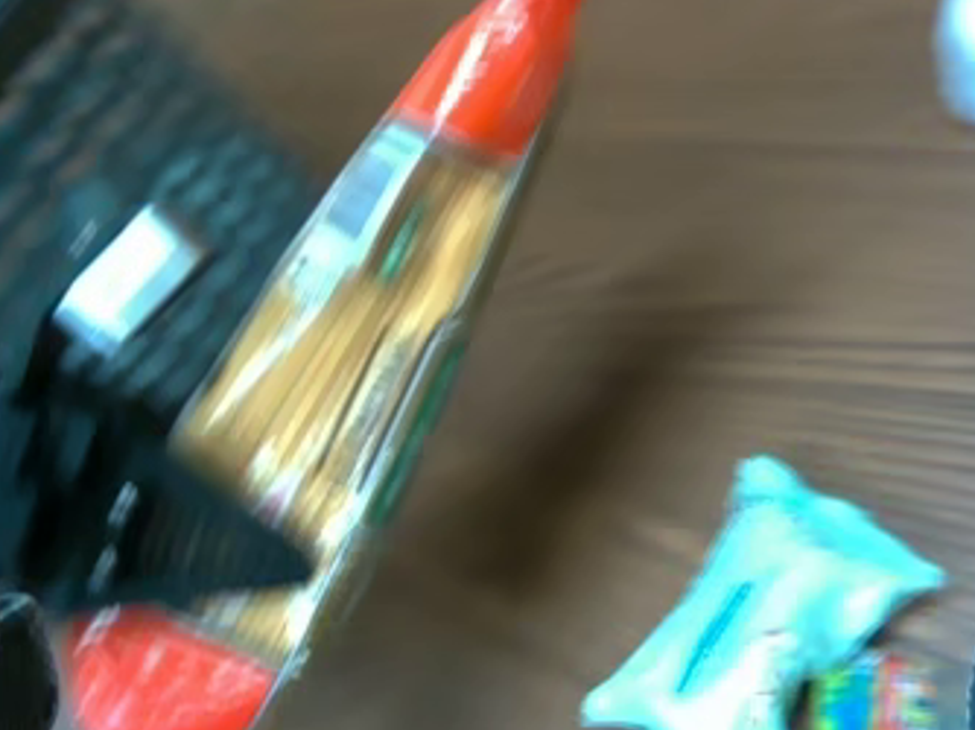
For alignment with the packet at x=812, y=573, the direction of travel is right.
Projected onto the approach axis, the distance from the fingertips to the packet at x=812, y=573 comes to 19.6 cm.
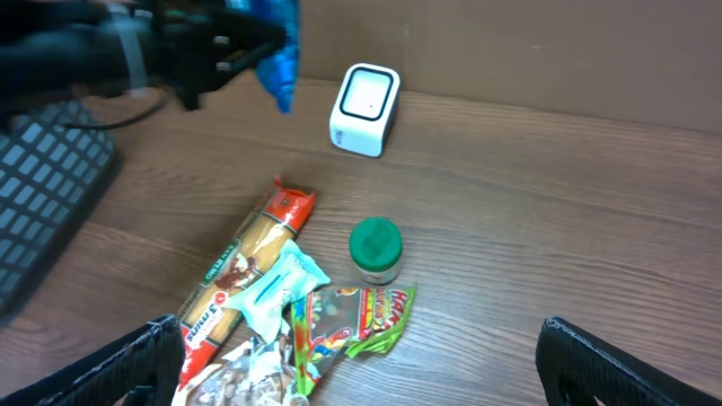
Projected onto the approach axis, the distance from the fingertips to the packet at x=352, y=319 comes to 26.3 cm.
